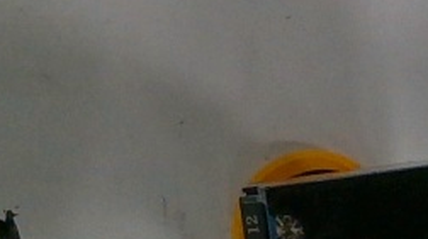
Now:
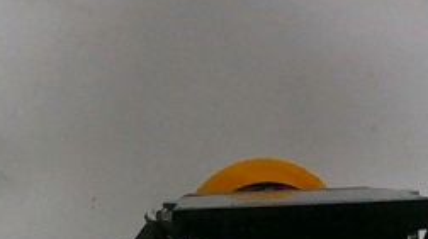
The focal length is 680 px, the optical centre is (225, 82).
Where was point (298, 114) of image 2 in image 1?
out of view
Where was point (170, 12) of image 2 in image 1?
out of view
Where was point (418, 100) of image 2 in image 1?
out of view
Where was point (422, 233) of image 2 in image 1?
on the gripper
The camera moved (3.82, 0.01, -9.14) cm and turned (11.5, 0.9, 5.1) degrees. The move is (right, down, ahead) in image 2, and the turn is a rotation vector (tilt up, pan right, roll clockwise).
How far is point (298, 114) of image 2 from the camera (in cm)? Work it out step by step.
In image 1: out of view, so can't triangulate
Depth by eye ≈ 26.9 cm
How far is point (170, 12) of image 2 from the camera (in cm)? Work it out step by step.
In image 1: out of view, so can't triangulate
Depth by eye ≈ 28.2 cm
